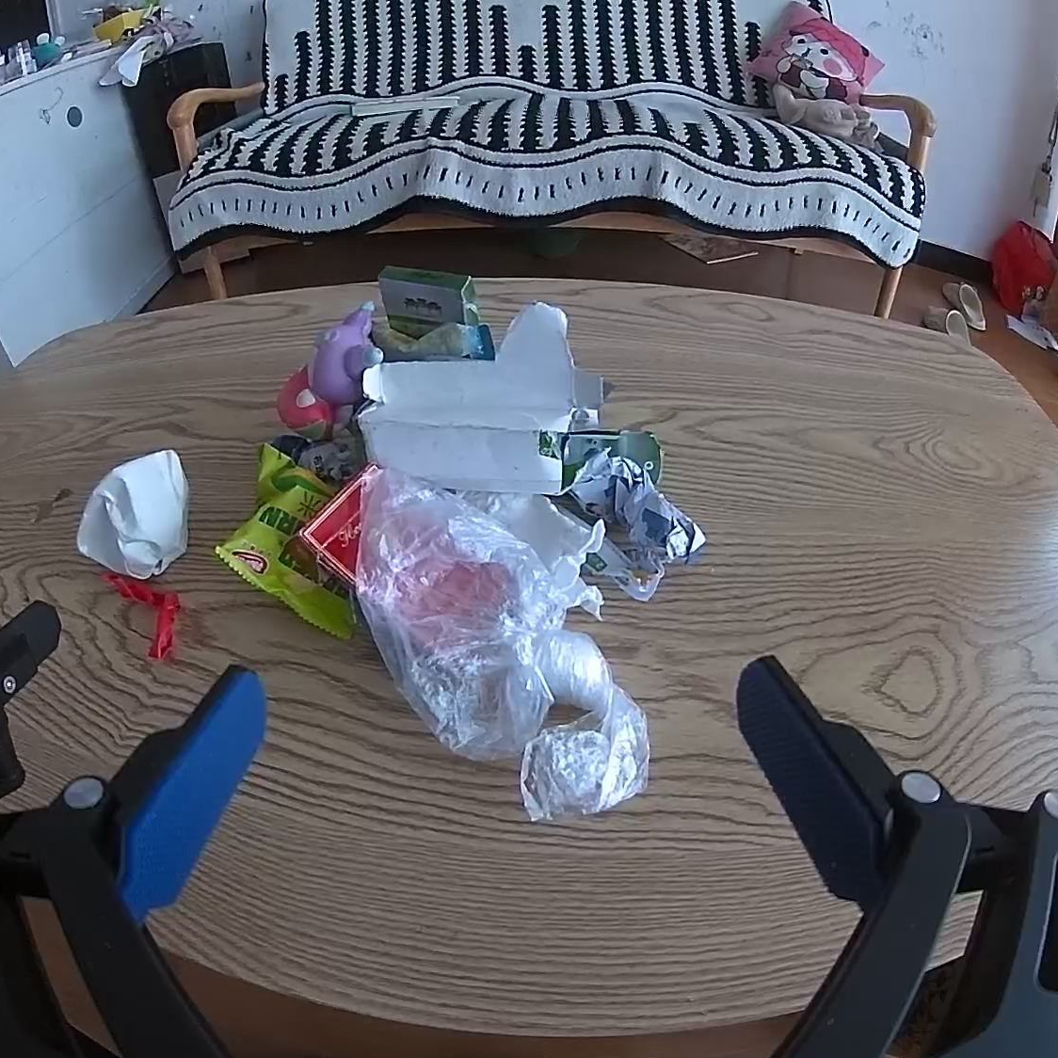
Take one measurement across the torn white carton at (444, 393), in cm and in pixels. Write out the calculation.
True span ≈ 10.3 cm
Endpoints: (364, 390), (575, 399)
Apparent span = √((575 − 364)² + (399 − 390)²) = 211 px
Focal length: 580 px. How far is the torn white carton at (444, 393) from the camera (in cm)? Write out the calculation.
Depth = focal length × true span ÷ apparent span = 580 × 10.3 ÷ 211 = 28.3 cm
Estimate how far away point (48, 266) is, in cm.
104.5
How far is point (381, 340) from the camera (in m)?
0.308
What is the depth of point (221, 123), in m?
1.208
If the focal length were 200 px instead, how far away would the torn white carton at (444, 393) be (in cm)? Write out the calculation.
Depth = focal length × true span ÷ apparent span = 200 × 10.3 ÷ 211 = 9.8 cm
